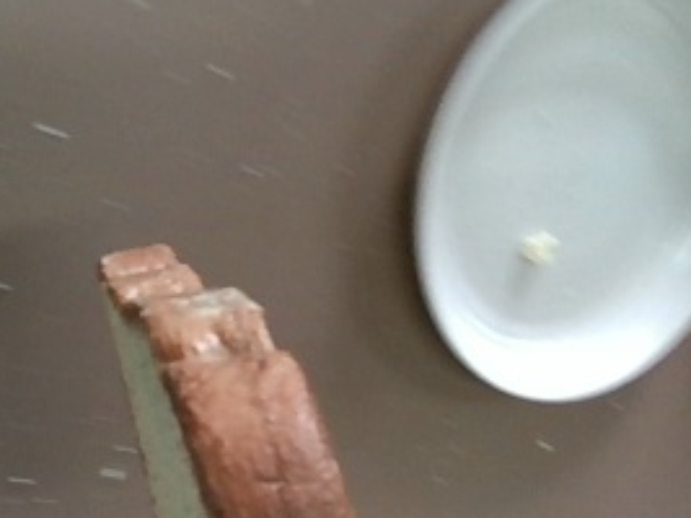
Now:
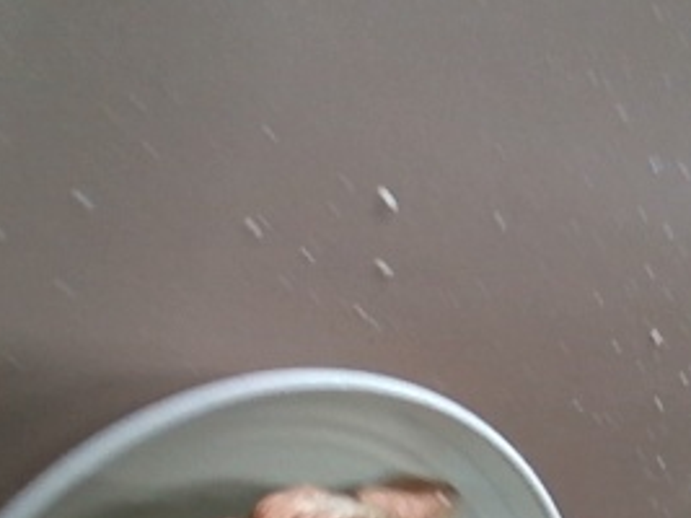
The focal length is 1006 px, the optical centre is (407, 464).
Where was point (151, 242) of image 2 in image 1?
out of view
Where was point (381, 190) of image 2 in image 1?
out of view
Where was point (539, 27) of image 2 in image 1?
out of view
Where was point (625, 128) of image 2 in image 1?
out of view
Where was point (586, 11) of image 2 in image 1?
out of view
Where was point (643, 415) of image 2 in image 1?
out of view
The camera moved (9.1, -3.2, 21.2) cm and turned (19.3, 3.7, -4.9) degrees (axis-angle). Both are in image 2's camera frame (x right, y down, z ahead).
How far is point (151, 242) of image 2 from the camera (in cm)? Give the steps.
Match in image 1: out of view, so can't triangulate
Depth ≈ 23.4 cm
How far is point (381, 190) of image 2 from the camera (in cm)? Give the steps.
Match in image 1: out of view, so can't triangulate
Depth ≈ 26.7 cm
